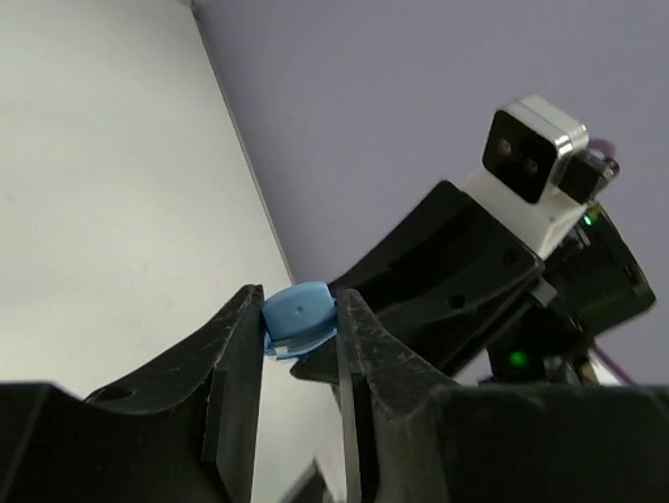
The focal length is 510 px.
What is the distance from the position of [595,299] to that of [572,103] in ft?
1.550

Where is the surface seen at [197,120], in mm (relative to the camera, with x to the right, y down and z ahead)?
(-189, -180, 691)

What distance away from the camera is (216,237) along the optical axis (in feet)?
2.073

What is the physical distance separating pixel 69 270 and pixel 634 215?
67.5 centimetres

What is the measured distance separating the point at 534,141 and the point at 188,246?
42.1 centimetres

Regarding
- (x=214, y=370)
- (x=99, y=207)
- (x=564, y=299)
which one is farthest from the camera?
(x=99, y=207)

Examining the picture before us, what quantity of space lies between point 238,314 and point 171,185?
500mm

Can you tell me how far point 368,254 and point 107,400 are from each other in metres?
0.191

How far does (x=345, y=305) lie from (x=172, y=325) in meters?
0.410

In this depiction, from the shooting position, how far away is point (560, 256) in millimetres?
303

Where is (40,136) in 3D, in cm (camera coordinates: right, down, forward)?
(-25.4, -10.0, 42.8)

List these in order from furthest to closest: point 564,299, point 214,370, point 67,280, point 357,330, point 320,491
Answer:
1. point 320,491
2. point 67,280
3. point 564,299
4. point 357,330
5. point 214,370

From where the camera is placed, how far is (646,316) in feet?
2.246

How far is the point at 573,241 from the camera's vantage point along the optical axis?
0.302m

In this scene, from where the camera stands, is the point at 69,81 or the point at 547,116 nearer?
the point at 547,116

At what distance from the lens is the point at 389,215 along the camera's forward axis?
78.8 cm

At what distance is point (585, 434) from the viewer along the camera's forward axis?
0.033 m

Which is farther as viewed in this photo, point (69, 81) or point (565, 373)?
point (69, 81)

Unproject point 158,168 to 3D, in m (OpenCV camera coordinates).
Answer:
(-0.201, -0.094, 0.570)

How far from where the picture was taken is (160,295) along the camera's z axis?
0.497 metres

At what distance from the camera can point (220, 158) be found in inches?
28.16

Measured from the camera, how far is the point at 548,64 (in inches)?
27.65

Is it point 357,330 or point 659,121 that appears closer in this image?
point 357,330
